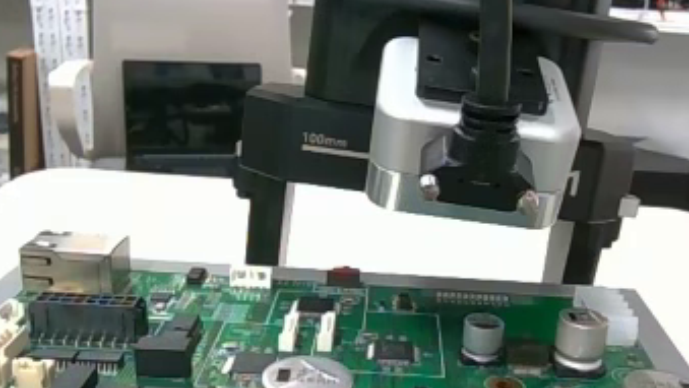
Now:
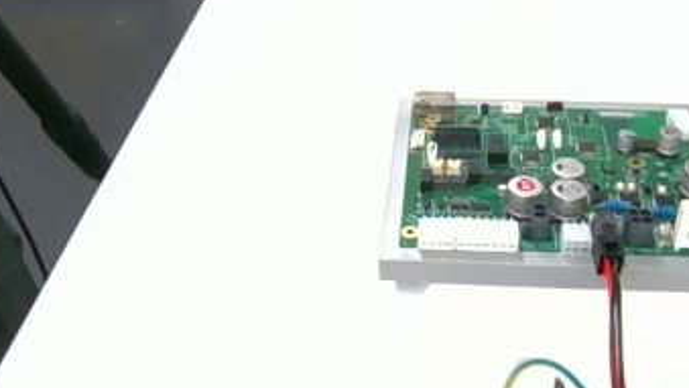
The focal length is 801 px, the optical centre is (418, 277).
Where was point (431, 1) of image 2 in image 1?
hidden
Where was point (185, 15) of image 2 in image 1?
hidden
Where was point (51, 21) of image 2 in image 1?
out of view
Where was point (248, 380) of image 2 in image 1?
out of view
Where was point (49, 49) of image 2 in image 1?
out of view
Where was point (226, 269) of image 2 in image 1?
out of view
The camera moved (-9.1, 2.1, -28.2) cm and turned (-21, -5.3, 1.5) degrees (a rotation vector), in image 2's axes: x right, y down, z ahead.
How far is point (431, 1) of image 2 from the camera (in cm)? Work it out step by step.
Same point in image 1: hidden, so can't triangulate
Estimated depth ~ 97.0 cm
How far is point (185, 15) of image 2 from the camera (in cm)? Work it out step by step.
Same point in image 1: hidden, so can't triangulate
Estimated depth ~ 234.5 cm
